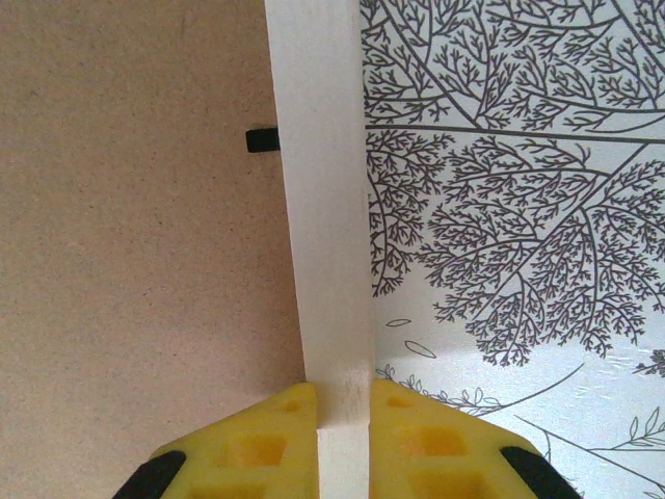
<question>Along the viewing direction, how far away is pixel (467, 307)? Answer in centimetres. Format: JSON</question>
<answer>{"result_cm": 9.9}</answer>
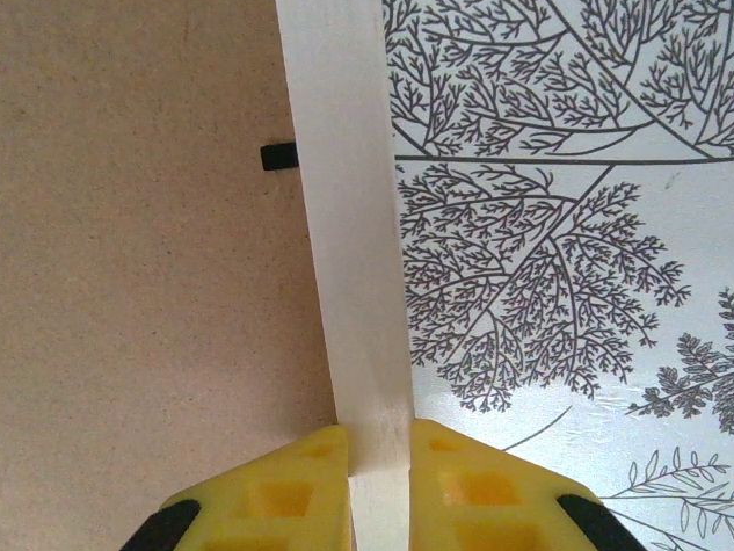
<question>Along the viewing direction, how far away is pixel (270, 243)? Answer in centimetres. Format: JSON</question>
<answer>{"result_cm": 9.5}</answer>
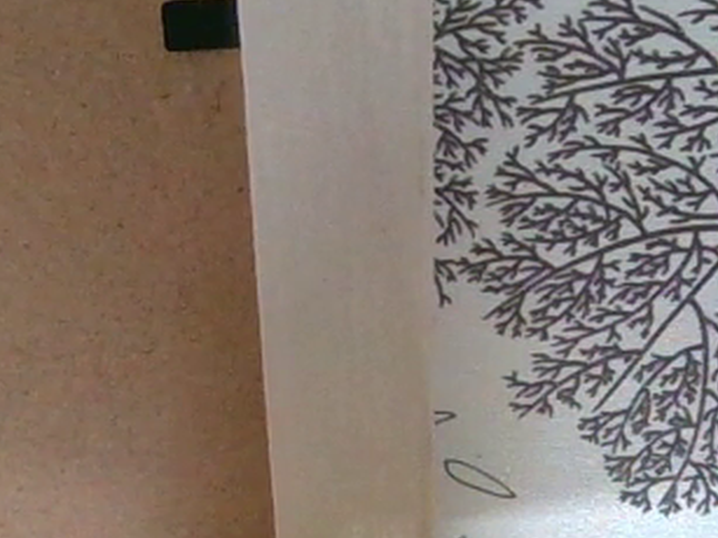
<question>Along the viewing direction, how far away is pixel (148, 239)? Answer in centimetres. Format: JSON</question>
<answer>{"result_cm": 9.1}</answer>
